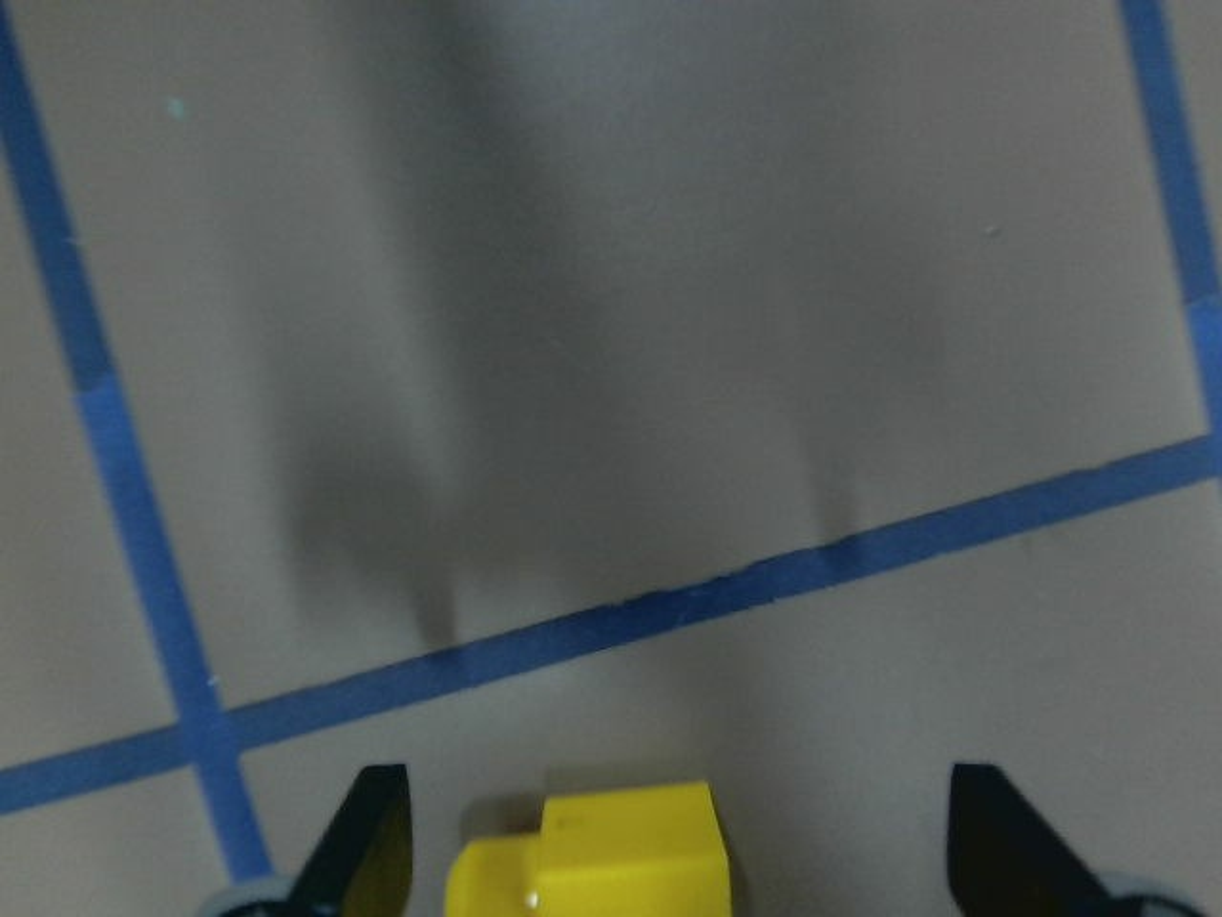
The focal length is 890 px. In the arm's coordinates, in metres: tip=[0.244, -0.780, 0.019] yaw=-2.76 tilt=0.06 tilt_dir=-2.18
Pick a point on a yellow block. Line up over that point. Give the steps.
Yellow block: at (625, 851)
Going straight down, the gripper lands at: (671, 732)
Error right in the image ≈ -0.010 m
Error up in the image ≈ -0.020 m
Image right, in the arm's axes = (cos(yaw), sin(yaw)) = (cos(-2.76), sin(-2.76)) = (-0.928, -0.372)
Image up, in the arm's axes = (-sin(yaw), cos(yaw)) = (0.372, -0.928)
Move = error right · image right + error up · image up = -0.010 · (-0.928, -0.372) + (-0.020) · (0.372, -0.928) = (0.002, 0.022) m
Goal = tip + move = (0.244, -0.780) + (0.002, 0.022) = (0.246, -0.758) m
Length of the move = √(0.002² + 0.022²) = 0.022 m
Lined up to begin with (within 0.02 m)? 0.022 ≥ 0.02, so no
